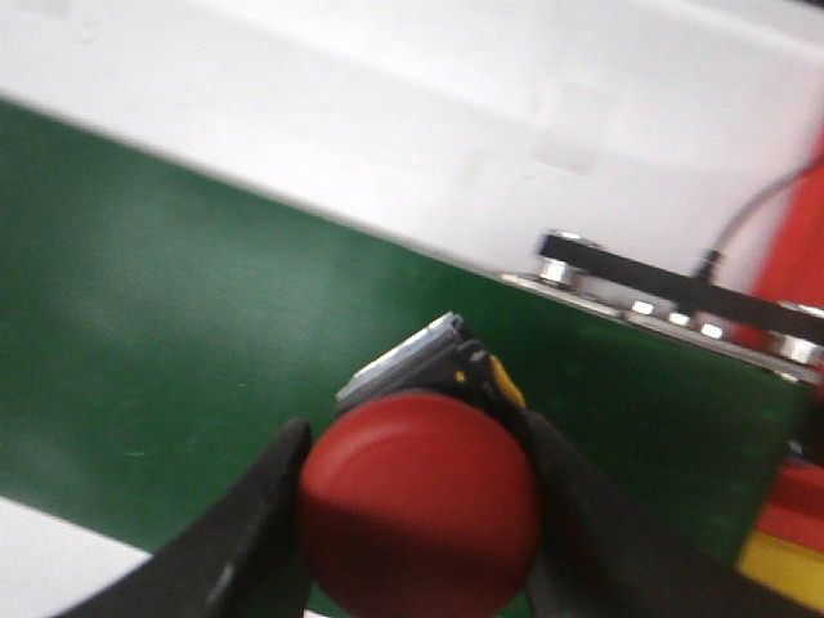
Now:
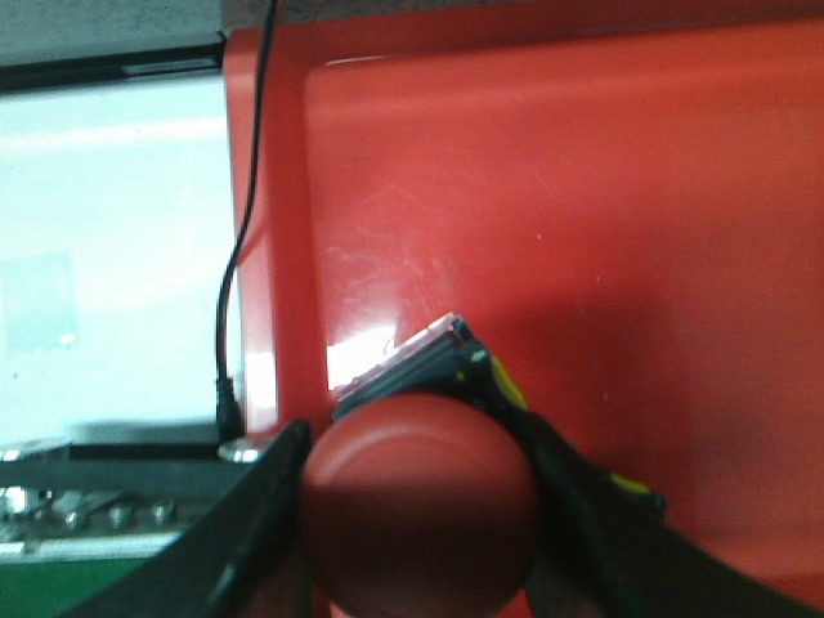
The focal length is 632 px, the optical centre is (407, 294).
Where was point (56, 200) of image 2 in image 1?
[622, 46]
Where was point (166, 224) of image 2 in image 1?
[706, 106]
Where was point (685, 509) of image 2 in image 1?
out of view
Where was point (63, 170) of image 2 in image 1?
[639, 24]
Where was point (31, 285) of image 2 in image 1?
[572, 109]
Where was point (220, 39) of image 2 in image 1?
out of view
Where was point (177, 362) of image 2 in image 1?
[667, 222]
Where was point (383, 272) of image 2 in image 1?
out of view
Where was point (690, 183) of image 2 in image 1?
out of view
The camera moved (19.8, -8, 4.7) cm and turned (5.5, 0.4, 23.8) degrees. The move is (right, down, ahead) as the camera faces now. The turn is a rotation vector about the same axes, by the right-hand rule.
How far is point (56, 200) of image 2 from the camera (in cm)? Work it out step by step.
Match in image 1: (622, 46)
Lens distortion: small
Without the rotation = (622, 46) rotated by (-5.5, -0.4, -23.8) degrees = (508, 51)
Disparity in x = 508 - 56 = 452 px
Pixels from centre = 508 - 407 = 101 px
Depth = (focal length × move right - pixels from centre × move ahead) / disparity = (632 × 19.8 - 101 × 4.7) / 452 = (12513.6 - 474.7) / 452 = 12038.9 / 452 = 26.6 cm
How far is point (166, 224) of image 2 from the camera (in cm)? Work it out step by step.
Match in image 1: (706, 106)
Lens distortion: small
Without the rotation = (706, 106) rotated by (-5.5, -0.4, -23.8) degrees = (606, 70)
Disparity in x = 606 - 166 = 440 px
Pixels from centre = 606 - 407 = 199 px
Depth = (focal length × move right - pixels from centre × move ahead) / disparity = (632 × 19.8 - 199 × 4.7) / 440 = (12513.6 - 935.3) / 440 = 11578.3 / 440 = 26.3 cm
